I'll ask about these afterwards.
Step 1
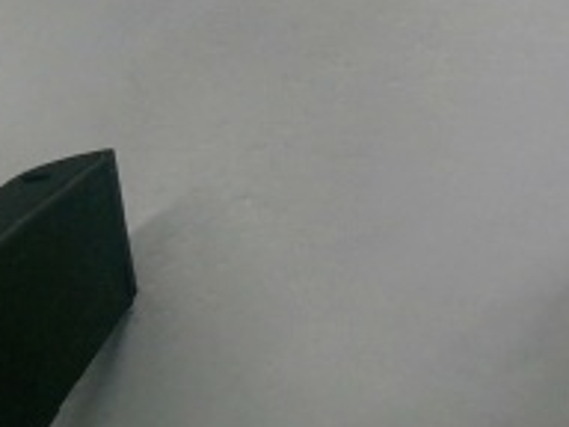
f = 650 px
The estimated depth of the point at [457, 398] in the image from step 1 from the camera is 0.090 metres.
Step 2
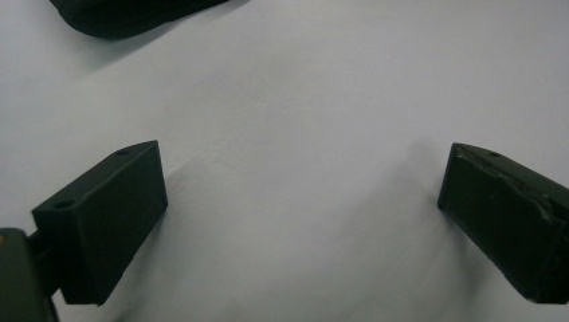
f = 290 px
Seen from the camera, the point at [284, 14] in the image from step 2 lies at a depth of 0.135 metres.
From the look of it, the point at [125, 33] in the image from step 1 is 0.123 metres from the camera.
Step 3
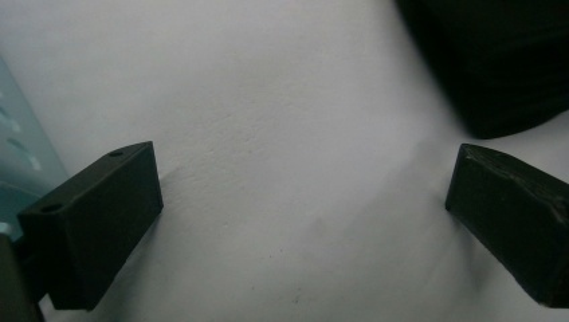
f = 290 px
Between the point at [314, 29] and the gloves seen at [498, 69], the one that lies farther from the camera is the point at [314, 29].
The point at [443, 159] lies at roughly 0.104 metres from the camera.
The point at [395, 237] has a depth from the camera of 0.093 metres.
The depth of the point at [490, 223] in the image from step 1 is 0.100 metres.
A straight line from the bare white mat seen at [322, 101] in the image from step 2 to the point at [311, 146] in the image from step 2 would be 0.021 metres long.
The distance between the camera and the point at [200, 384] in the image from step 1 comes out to 0.097 metres.
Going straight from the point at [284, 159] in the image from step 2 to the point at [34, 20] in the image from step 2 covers 0.131 metres.
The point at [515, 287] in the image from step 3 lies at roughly 0.088 metres from the camera.
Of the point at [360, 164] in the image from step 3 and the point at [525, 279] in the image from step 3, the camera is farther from the point at [360, 164] in the image from step 3.
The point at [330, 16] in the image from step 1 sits 0.119 metres from the camera.
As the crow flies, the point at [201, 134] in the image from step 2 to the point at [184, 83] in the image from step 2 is 0.025 metres.
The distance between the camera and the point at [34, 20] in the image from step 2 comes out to 0.130 metres.
